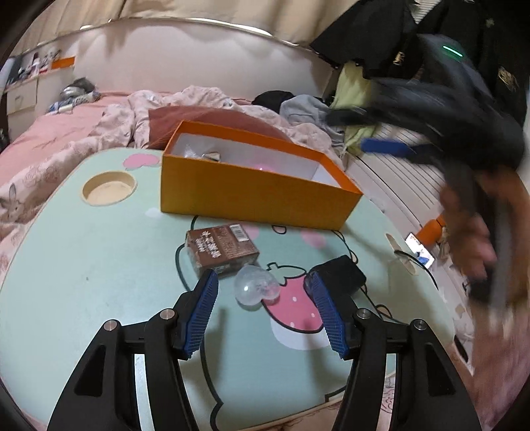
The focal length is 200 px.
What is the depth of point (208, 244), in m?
0.164
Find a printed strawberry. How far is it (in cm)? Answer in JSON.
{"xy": [293, 308], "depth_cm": 16.5}
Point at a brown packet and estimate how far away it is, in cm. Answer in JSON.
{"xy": [222, 252], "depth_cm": 16.3}
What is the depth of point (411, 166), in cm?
67.9
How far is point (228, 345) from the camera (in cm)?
12.4
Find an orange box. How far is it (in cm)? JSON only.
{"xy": [255, 196], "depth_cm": 21.2}
